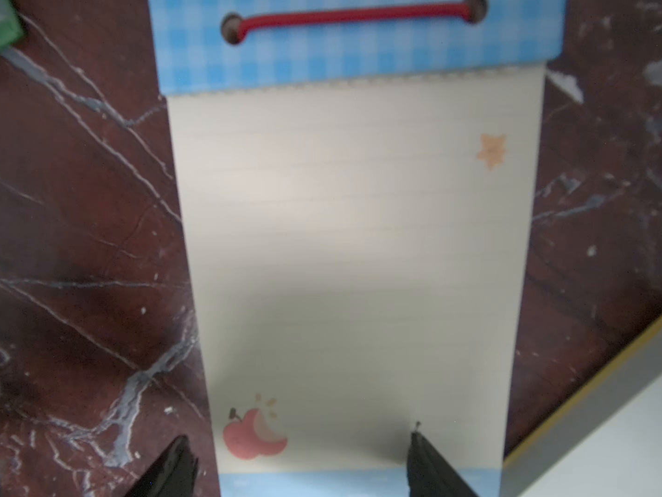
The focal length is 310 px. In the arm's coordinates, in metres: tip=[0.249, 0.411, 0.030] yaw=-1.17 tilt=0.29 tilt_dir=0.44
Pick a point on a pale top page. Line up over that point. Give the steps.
Pale top page: pixel (356, 206)
Going straight down, the gripper lands at: (300, 438)
Offset right in the picture: about 0.015 m
Offset up in the picture: about 0.068 m
Picture right, in the arm's axes = (cos(yaw), sin(yaw)) = (cos(-1.17), sin(-1.17)) = (0.390, -0.921)
Picture up, in the arm's axes = (-sin(yaw), cos(yaw)) = (0.921, 0.390)
Move = offset right * picture right + offset up * picture up = 0.015 * (0.390, -0.921) + 0.068 * (0.921, 0.390) = (0.068, 0.013) m
Goal = tip + move = (0.249, 0.411) + (0.068, 0.013) = (0.317, 0.424) m
Distance to move = sqrt(0.068^2 + 0.013^2) = 0.069 m
Already lined up (within 0.02 m)? 0.069 >= 0.02, so no
